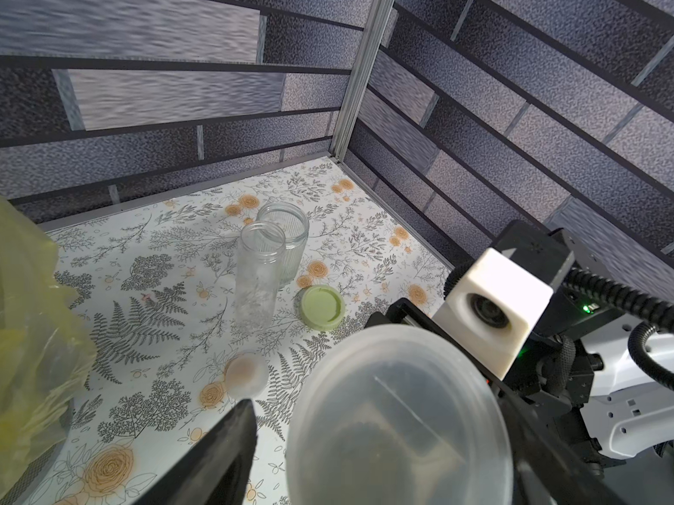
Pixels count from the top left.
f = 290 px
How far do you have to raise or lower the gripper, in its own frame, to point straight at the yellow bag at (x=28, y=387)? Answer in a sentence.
The up/down move of the end effector in its own frame that lines it up with the yellow bag at (x=28, y=387) is 5 cm down.
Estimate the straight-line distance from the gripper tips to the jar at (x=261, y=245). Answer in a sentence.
The gap between the jaw tips and the jar at (x=261, y=245) is about 29 cm.
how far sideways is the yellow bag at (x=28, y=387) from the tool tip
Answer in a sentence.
For the fingers to line up with the yellow bag at (x=28, y=387), the hand should shift 20 cm to the left.
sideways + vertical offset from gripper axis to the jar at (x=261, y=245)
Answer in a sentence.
The in-plane displacement from the gripper axis to the jar at (x=261, y=245) amounts to 13 cm to the left and 7 cm down.
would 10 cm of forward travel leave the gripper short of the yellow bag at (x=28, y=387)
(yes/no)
no
